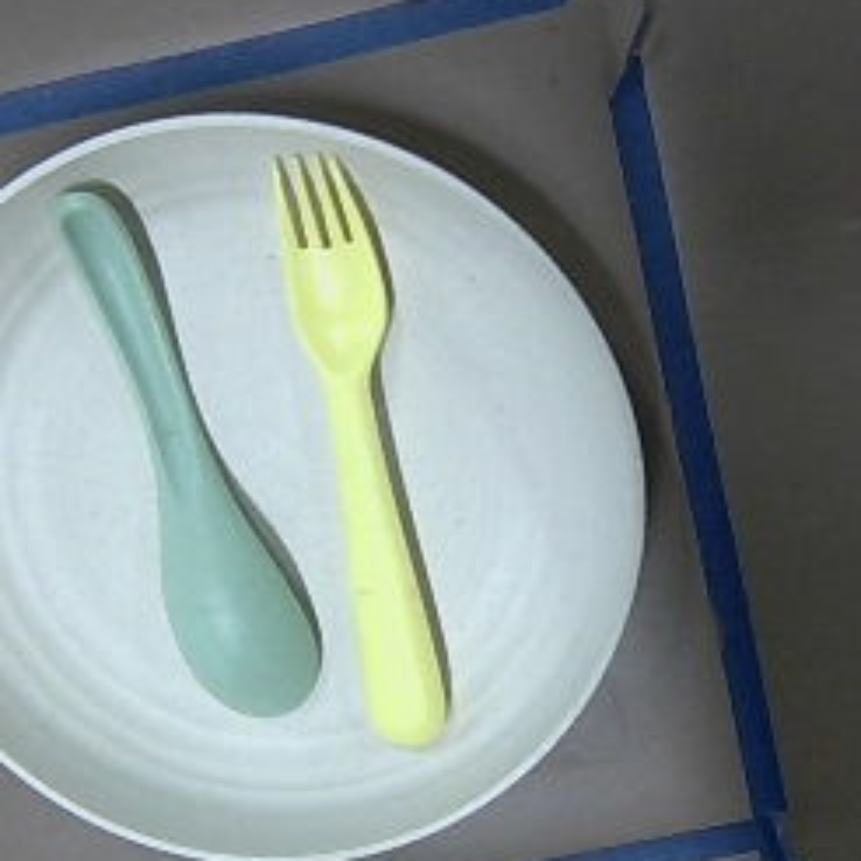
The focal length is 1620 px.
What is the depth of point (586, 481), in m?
0.430
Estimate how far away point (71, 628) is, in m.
0.448
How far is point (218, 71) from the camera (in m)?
0.414
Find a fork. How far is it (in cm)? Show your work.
Position in the image: (330, 246)
Edge pixels: (312, 159), (425, 743)
Span in pixels = √((425 − 312)² + (743 − 159)²) = 595 px
Actual span ≈ 15.7 cm
Distance = focal length × actual span / span in pixels = 1620 × 15.7 / 595 = 42.7 cm
